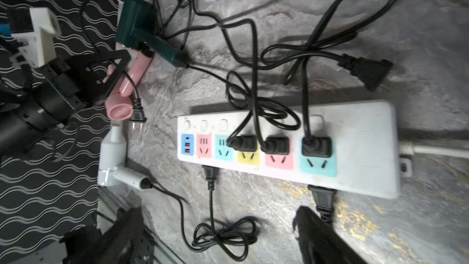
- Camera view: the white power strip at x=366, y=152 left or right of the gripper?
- Right
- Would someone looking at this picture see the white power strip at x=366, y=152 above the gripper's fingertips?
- Yes
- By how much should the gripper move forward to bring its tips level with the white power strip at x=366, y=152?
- 72mm
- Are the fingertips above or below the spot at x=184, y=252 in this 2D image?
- Above
